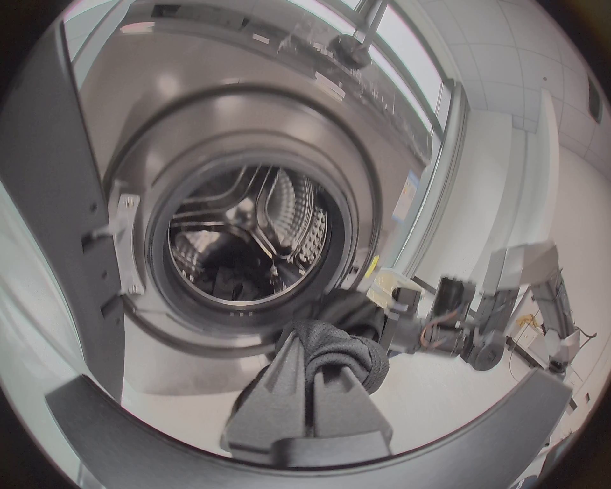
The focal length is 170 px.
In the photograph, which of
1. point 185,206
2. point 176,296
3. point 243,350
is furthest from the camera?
point 185,206

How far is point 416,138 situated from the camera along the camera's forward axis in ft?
0.811

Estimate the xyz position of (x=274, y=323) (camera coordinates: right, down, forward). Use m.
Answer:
(-0.060, 0.160, 0.306)

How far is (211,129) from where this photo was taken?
0.444 feet

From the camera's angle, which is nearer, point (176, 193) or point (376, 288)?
point (176, 193)

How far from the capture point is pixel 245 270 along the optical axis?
0.452 metres

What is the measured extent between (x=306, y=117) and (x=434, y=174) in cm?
214.4

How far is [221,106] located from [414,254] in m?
2.174

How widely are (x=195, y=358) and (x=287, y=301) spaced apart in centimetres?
22.7

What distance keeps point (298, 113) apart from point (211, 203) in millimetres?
346

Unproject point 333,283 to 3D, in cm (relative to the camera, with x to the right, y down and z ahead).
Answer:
(5.6, 8.0, 32.3)

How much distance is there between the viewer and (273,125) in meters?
0.163

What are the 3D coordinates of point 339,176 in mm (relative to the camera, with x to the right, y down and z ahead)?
(51, -99, 232)

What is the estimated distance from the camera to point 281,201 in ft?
1.696

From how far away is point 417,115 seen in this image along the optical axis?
0.237 m

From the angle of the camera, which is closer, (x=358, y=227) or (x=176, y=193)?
(x=176, y=193)

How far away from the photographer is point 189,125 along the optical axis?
0.123m

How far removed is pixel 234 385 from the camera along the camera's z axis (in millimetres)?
338

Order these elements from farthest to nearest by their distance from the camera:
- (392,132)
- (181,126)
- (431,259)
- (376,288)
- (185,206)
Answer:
(431,259)
(376,288)
(185,206)
(392,132)
(181,126)

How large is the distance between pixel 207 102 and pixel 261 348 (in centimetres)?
41.6

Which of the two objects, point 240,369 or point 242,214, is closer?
point 240,369

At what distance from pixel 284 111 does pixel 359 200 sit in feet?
0.583

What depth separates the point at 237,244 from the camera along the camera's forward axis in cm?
49.4
